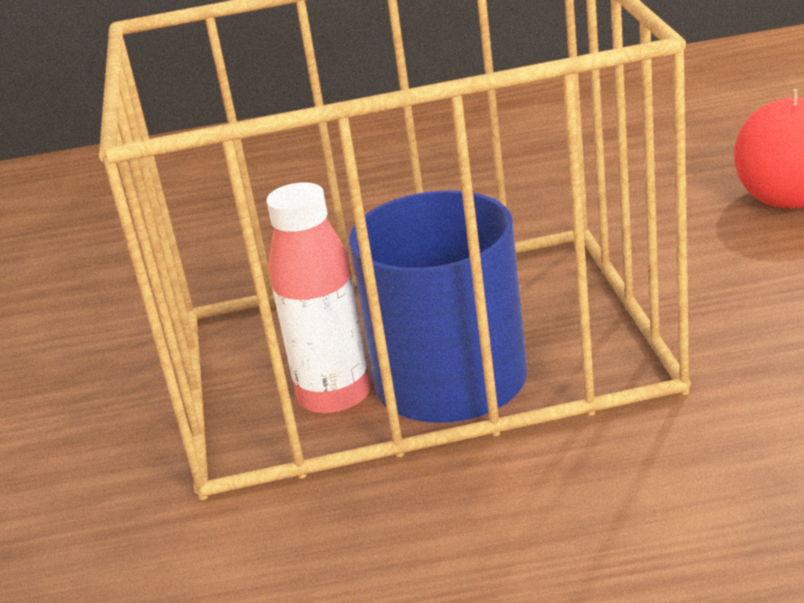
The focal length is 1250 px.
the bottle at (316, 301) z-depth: 66.8 cm.
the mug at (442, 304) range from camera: 64.4 cm.
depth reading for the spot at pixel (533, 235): 84.8 cm.
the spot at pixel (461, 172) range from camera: 58.7 cm.
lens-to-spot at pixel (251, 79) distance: 124.5 cm.
